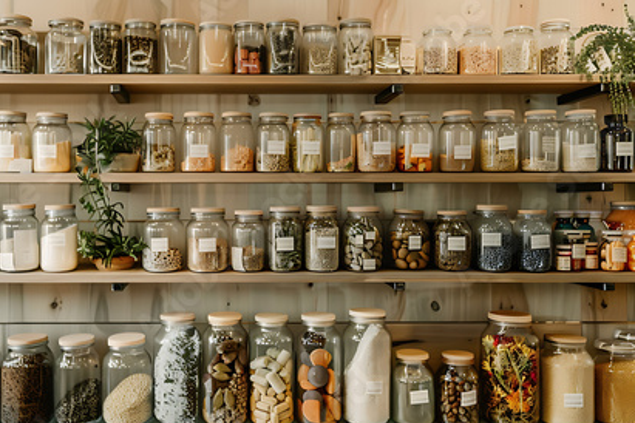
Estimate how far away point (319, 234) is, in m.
1.907
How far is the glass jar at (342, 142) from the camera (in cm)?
195.0
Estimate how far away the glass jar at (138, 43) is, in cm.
191.9
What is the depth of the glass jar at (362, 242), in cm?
193.7
